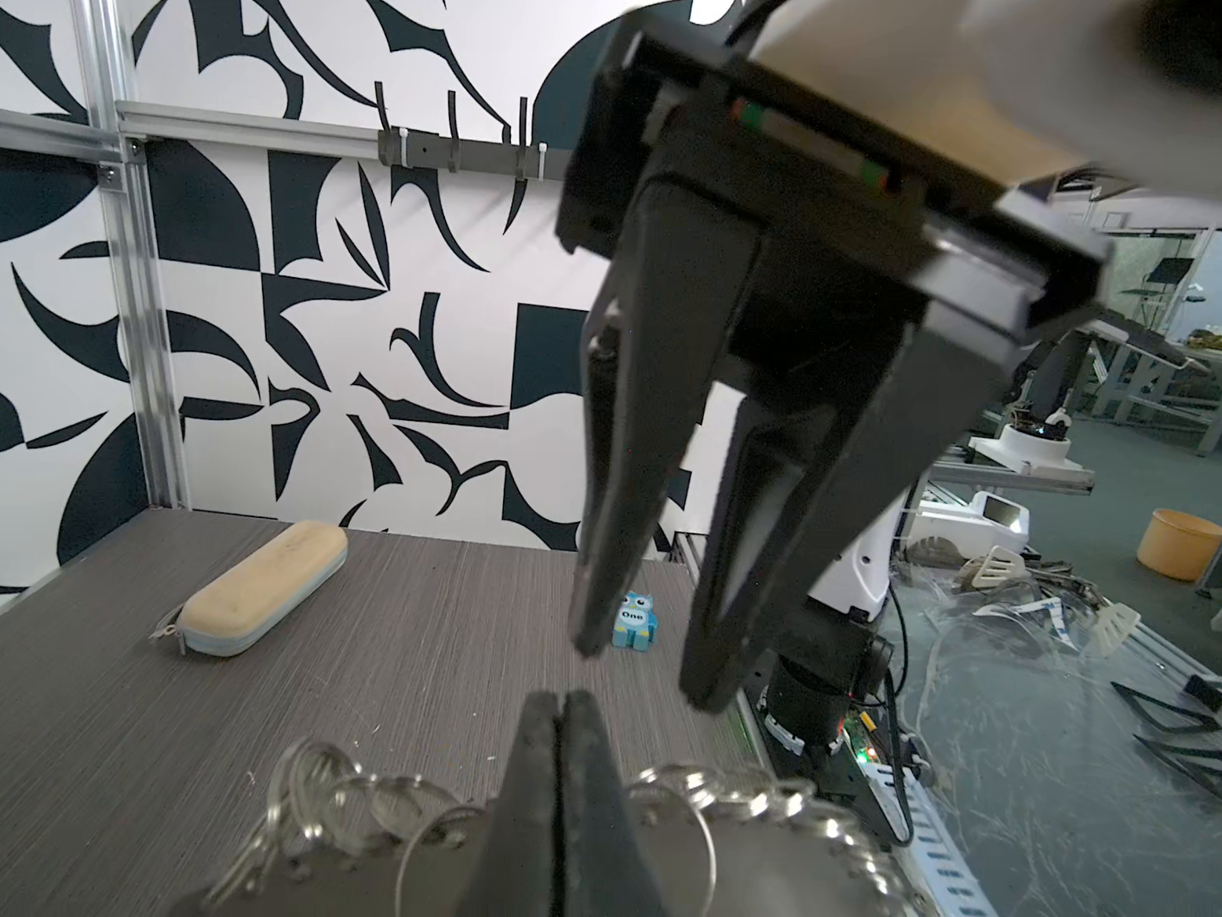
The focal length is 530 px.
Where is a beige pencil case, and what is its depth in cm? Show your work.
Pixel: (264, 588)
Edges: (242, 559), (283, 617)
Size in the image = √((283 − 242)² + (617 − 559)²) = 71 px
Physical size ≈ 7.4 cm
Depth = focal length × physical size ÷ size in the image = 530 × 7.4 ÷ 71 = 55.2 cm
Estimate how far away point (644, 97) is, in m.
0.10
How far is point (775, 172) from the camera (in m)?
0.09
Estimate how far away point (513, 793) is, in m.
0.07
